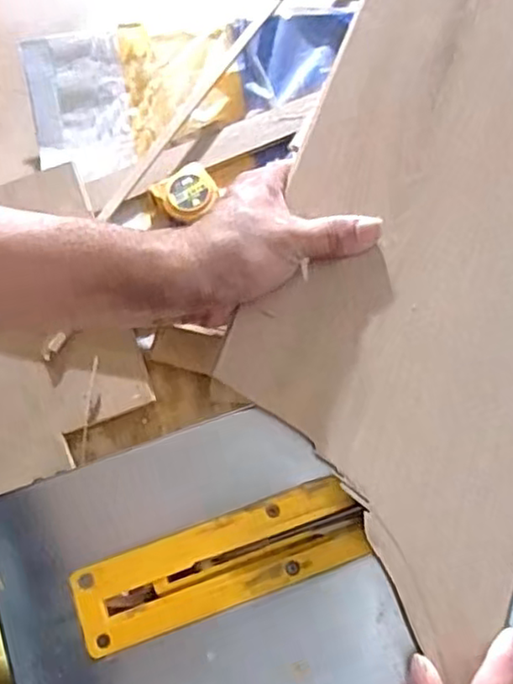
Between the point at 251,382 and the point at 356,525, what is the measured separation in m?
0.105

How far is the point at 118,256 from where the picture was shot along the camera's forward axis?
1.200ft

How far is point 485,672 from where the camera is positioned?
0.328m

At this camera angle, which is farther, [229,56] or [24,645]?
[229,56]

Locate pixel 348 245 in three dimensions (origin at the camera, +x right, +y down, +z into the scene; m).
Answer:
(0.058, -0.059, 0.403)

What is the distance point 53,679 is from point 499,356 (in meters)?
0.314

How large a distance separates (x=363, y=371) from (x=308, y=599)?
13.5 cm

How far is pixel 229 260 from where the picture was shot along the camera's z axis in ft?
1.220

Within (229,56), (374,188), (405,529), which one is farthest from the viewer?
(229,56)

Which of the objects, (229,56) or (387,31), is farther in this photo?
(229,56)

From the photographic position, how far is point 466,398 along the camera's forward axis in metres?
0.384

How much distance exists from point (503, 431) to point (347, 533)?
11.0 cm

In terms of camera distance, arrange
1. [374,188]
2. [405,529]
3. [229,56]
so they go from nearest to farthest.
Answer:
[405,529], [374,188], [229,56]

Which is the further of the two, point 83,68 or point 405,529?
point 83,68

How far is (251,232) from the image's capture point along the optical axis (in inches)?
14.95

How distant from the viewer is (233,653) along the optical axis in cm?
36.0

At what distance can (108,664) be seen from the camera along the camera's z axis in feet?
1.182

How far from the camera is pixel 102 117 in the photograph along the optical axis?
0.794m

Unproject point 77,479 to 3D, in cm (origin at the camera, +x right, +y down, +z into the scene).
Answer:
(-10.5, 8.2, 39.1)

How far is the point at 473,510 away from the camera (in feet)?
1.197

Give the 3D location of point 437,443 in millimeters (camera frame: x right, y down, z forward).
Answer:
(107, 60, 377)

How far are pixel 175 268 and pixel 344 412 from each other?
5.09 inches
